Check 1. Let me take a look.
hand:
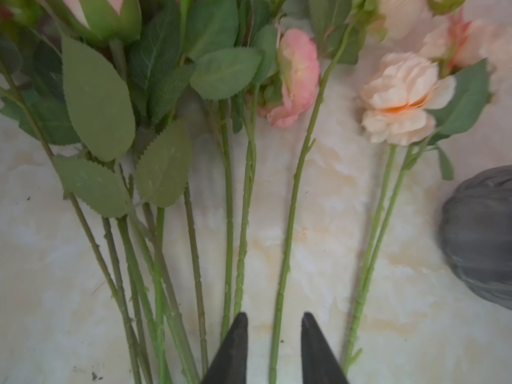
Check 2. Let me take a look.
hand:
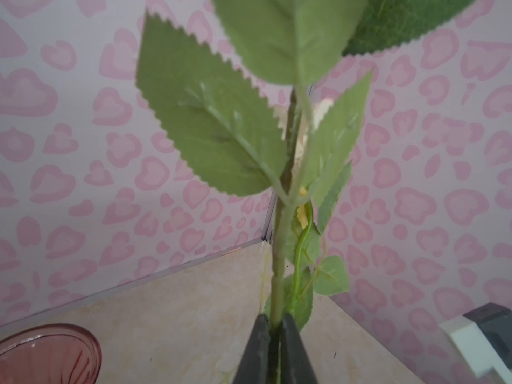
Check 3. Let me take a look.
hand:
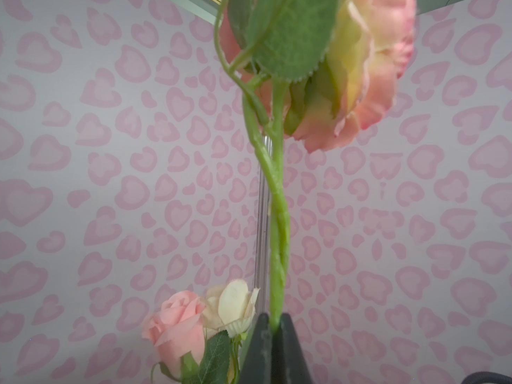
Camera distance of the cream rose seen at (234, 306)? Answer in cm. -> Approx. 24.4 centimeters.
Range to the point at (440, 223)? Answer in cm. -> Approx. 48.9 centimeters.
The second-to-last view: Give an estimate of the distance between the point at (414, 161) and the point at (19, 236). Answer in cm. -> Approx. 77.9 centimeters.
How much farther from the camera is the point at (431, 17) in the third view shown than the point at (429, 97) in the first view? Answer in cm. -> 33.2 centimeters.
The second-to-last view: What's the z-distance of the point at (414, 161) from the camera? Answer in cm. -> Approx. 51.8 centimeters.
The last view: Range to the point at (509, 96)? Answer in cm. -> Approx. 41.1 centimeters.
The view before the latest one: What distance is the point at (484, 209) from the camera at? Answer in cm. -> Approx. 43.7 centimeters.
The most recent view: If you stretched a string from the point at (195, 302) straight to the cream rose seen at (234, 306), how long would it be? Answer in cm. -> Approx. 4.5 centimeters.
